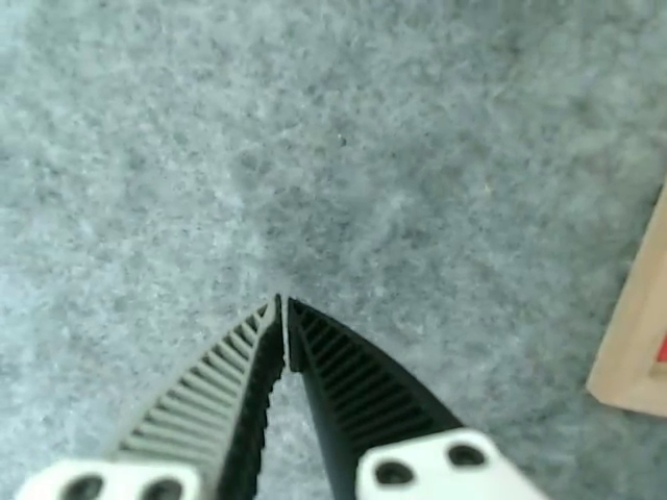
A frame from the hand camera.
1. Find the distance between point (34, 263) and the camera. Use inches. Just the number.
5.5
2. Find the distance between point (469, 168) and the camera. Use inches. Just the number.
4.8
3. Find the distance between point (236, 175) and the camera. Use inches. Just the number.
5.0
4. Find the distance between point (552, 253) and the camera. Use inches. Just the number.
5.0
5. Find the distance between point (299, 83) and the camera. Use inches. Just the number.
4.7
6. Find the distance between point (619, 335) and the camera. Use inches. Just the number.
4.9
